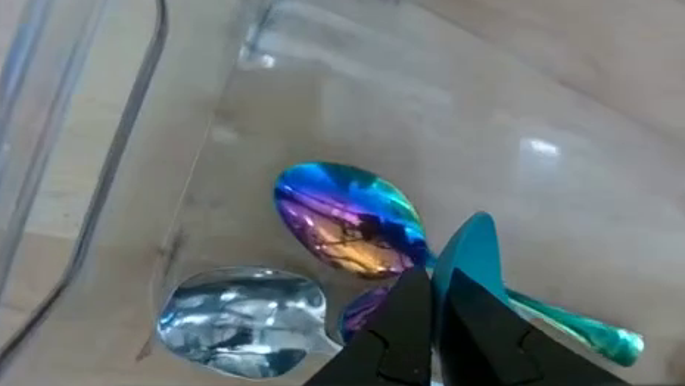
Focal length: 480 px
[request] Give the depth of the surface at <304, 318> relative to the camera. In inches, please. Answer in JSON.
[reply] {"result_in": 6.0}
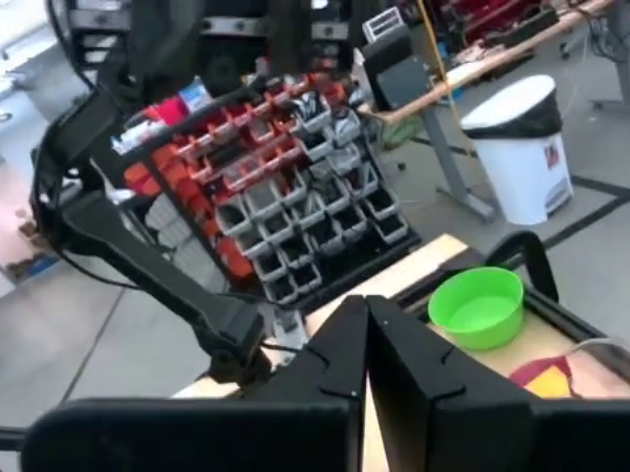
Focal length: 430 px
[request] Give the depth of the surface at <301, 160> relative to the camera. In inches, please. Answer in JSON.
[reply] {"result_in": 83.7}
